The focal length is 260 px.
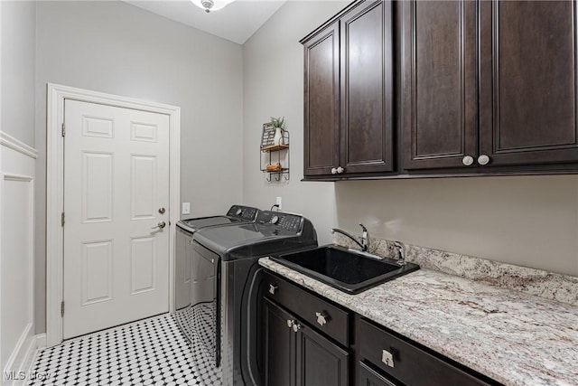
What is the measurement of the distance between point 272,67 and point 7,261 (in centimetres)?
247

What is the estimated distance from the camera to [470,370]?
0.71m

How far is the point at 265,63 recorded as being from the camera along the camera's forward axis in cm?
274

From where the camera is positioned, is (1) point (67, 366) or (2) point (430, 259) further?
(1) point (67, 366)

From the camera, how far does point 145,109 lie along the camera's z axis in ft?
8.39

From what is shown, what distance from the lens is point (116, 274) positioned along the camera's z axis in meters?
2.45

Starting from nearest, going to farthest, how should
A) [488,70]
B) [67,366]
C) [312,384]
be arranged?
[488,70]
[312,384]
[67,366]

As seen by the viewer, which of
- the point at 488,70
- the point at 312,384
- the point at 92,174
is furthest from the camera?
the point at 92,174

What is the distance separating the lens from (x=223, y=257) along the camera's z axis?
153 centimetres

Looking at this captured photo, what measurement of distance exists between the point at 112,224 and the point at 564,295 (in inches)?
119

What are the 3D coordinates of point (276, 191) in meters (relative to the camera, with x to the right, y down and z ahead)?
(-0.12, -0.02, 2.54)

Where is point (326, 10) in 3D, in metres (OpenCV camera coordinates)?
(0.29, -1.39, 2.01)

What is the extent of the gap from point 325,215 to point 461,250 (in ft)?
3.10

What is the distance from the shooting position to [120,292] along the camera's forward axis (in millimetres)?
2467

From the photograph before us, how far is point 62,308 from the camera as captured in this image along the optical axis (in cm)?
220

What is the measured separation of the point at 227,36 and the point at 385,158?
2.65 metres

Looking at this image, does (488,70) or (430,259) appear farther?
(430,259)

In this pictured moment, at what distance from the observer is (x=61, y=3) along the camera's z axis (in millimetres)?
2172

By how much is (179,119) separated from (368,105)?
2128 millimetres

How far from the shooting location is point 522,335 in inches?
30.4

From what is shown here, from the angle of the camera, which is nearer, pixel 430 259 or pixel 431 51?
pixel 431 51

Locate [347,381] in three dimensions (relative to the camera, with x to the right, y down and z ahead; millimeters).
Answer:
(229, 742, 1031)

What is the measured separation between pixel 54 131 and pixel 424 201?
111 inches
